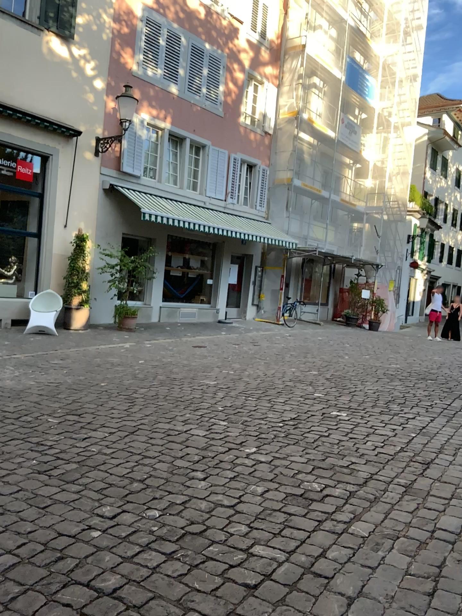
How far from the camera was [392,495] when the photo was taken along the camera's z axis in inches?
115

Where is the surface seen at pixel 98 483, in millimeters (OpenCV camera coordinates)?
(-759, 1054, 2980)

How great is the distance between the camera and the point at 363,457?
352cm

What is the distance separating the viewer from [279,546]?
7.68ft

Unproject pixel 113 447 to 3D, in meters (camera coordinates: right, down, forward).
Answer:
(-0.82, 1.02, 3.59)

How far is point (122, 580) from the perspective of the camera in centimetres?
206

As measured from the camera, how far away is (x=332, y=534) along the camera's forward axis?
8.05 feet

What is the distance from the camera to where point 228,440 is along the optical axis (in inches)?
150

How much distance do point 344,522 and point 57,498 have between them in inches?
59.8

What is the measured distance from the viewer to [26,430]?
3963 millimetres

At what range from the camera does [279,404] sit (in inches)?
191

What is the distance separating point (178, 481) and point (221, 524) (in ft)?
1.88

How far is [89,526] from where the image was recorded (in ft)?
8.13

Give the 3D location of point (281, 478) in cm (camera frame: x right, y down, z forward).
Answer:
(31, 107, 312)
